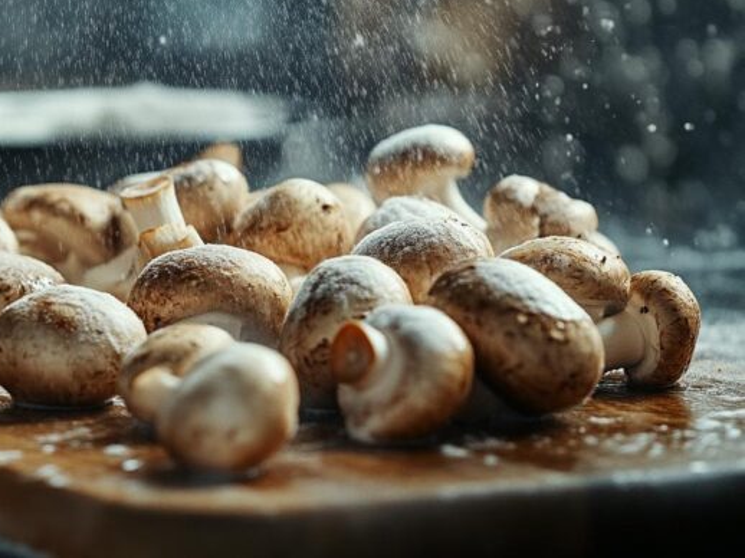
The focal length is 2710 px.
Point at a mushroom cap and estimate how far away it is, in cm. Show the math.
Position in the image: (522, 334)
Endpoints: (455, 268), (588, 394)
Size in pixels = √((588 - 455)² + (394 - 268)²) = 183 px
Physical size ≈ 5.5 cm
Distance from the camera = focal length · physical size / size in pixels = 2710 · 5.5 / 183 = 81.4 cm
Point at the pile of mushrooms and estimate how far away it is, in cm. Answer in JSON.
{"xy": [296, 298], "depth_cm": 84.0}
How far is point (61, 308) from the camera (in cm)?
84.2
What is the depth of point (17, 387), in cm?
84.1
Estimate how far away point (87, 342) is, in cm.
83.2
